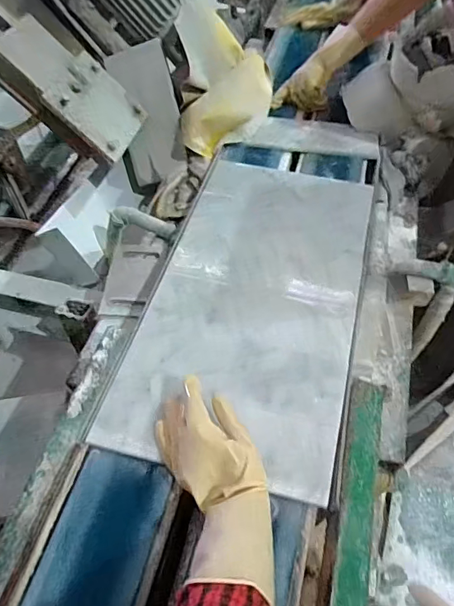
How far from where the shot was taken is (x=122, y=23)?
890 mm

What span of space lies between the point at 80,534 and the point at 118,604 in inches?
3.39

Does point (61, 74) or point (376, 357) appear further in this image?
point (61, 74)

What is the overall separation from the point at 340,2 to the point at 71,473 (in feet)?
4.140

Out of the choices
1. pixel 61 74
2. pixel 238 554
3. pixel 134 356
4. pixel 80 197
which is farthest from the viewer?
pixel 80 197

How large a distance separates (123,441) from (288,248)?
0.395 meters

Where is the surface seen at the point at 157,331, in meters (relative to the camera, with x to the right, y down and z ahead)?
(-0.099, 0.044, 0.641)

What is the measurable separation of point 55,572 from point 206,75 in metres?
0.844

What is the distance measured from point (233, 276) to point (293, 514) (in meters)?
0.362

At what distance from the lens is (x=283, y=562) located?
1.485 feet

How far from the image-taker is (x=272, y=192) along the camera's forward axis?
82.2 centimetres

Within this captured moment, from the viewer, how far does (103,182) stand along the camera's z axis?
94.7 cm

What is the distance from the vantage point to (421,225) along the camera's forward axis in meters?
0.941

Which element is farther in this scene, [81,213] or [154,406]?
[81,213]

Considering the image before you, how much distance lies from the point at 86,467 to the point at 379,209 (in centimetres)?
63.6

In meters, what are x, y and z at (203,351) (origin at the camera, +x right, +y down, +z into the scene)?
(-0.032, 0.070, 0.618)

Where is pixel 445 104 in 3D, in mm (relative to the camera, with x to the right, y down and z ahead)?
(392, -349, 823)

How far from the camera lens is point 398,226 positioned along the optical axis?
0.847 metres

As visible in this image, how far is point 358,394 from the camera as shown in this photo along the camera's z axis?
0.576 meters

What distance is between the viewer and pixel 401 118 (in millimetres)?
879

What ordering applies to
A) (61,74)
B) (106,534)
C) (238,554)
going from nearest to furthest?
(238,554), (106,534), (61,74)

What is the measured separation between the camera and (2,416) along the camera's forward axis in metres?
0.944

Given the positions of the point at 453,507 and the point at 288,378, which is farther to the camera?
the point at 453,507
